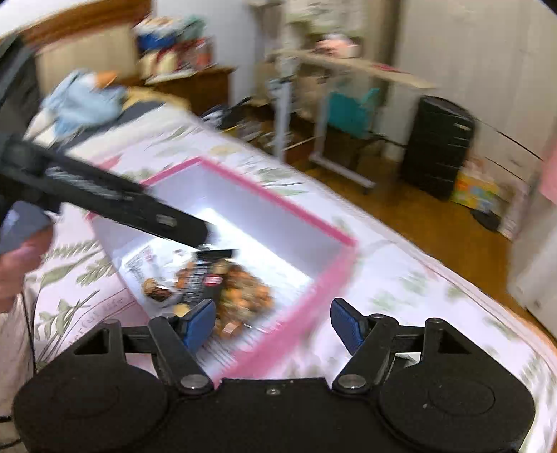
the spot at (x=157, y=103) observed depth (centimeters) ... 96.5
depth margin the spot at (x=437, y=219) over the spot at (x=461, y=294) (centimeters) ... 87.5
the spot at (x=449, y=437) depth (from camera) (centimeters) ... 3.1
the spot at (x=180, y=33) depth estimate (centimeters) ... 110.2
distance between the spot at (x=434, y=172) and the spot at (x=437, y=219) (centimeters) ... 27.4
